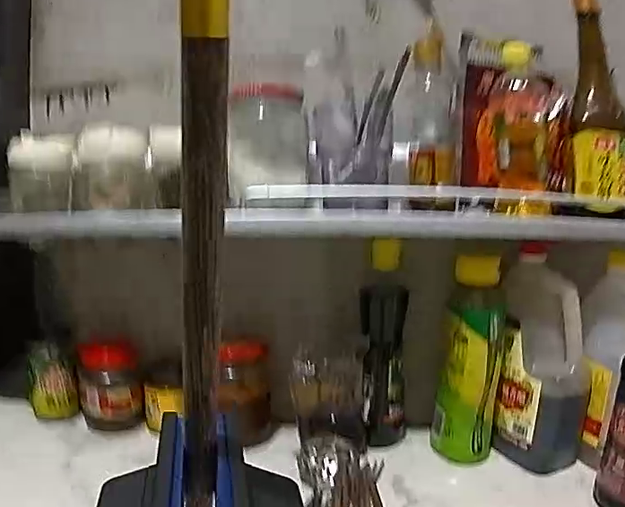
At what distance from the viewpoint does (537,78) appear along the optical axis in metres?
0.572

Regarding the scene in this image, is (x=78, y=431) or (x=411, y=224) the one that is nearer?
(x=411, y=224)

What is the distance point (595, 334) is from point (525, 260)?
0.124 meters

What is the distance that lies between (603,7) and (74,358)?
34.36 inches

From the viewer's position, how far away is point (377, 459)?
0.621 metres

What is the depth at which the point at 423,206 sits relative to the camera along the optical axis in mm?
575

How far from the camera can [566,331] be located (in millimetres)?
584

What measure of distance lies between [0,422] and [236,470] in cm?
71.1

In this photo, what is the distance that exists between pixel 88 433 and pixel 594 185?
0.680 meters

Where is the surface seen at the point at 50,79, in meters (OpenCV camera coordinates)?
(-0.345, -0.246, 0.666)

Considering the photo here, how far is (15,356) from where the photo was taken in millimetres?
697

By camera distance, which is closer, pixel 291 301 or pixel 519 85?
pixel 519 85

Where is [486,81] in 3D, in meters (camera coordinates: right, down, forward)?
(0.204, -0.194, 0.590)

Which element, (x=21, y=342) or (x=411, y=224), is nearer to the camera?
(x=411, y=224)

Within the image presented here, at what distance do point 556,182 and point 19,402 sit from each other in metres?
0.781

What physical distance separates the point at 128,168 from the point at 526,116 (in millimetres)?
441

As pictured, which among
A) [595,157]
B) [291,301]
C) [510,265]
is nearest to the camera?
[595,157]

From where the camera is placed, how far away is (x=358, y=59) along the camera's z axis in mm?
655

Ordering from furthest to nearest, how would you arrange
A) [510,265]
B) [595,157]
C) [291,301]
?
[291,301] → [510,265] → [595,157]

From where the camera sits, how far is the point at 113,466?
0.571 m

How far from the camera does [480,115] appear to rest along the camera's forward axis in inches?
23.54

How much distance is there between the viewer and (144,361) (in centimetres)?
69.8

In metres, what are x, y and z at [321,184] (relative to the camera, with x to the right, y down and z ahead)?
(0.011, -0.073, 0.585)
